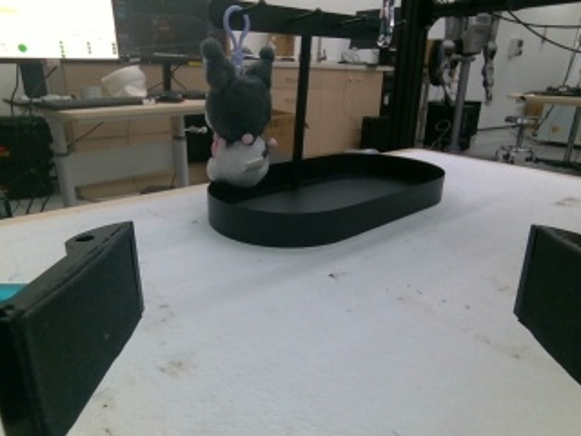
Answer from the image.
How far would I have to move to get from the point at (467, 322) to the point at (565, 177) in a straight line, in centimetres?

around 46.9 centimetres

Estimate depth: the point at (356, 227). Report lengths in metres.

around 0.344 metres

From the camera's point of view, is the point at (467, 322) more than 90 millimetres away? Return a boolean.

true

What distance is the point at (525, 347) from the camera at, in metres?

around 0.211 metres

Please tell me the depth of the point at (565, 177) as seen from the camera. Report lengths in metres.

around 0.572 metres

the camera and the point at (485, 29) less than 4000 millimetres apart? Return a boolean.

true

